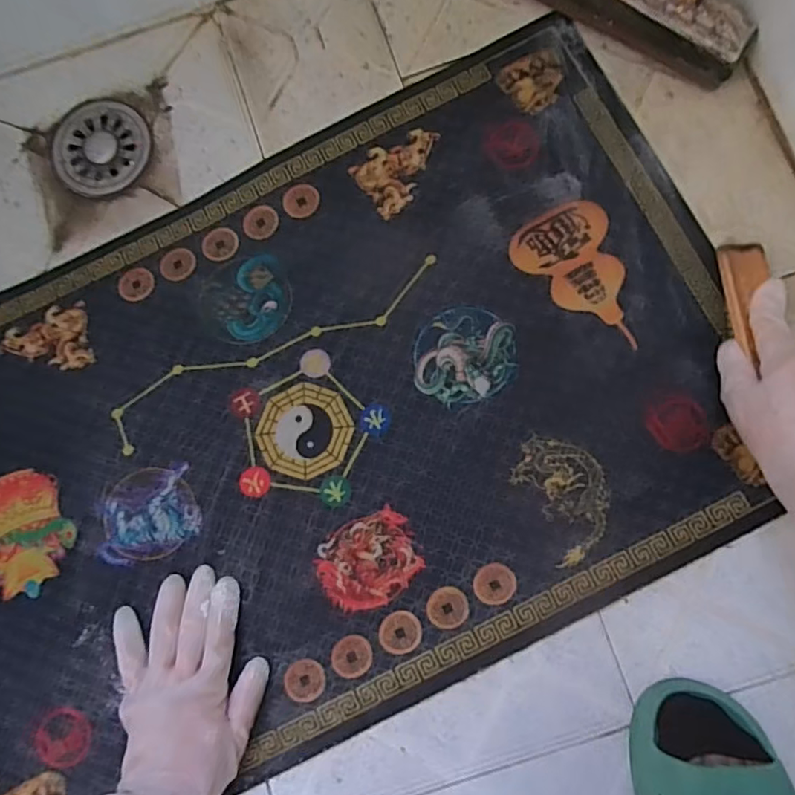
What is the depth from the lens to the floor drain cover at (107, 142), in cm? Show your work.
Opposite edges: (50, 148), (152, 148)
True span across the view ≈ 10.3 cm
Apparent span = 152 − 50 = 102 px
Focal length ≈ 550 px
Distance from the camera = focal length × true span ÷ apparent span = 550 × 10.3 ÷ 102 = 55.5 cm
